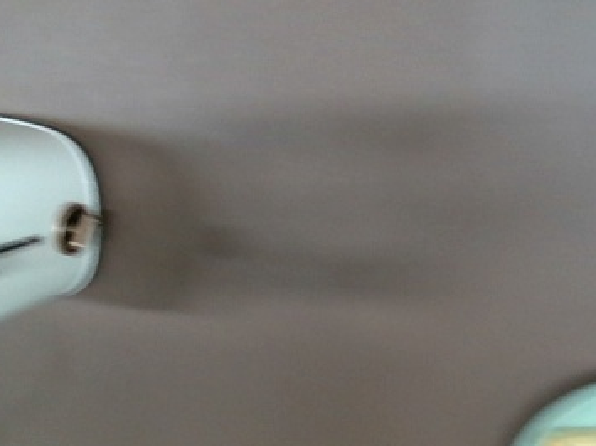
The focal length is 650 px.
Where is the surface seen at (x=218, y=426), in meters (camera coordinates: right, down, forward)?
(-0.065, 0.167, 0.528)

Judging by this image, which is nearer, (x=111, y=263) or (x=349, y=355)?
(x=349, y=355)

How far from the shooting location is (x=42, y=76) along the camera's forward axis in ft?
1.701

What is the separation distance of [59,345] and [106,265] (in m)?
0.095

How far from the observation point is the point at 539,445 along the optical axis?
42.0 cm

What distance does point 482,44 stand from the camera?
401 mm

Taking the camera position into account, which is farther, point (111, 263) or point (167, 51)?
point (111, 263)

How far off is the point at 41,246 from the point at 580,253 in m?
0.363

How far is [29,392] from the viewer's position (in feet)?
1.946

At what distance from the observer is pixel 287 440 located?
0.508m

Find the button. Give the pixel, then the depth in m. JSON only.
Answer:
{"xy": [79, 229], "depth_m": 0.484}

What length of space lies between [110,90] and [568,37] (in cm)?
32.5

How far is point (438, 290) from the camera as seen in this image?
441 millimetres

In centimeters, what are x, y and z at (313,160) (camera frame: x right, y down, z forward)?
(1.2, -4.3, 45.5)

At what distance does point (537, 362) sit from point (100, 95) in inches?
14.73

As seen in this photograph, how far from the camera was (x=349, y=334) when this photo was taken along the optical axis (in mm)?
471

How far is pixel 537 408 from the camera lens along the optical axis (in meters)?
0.431

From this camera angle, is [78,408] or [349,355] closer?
[349,355]
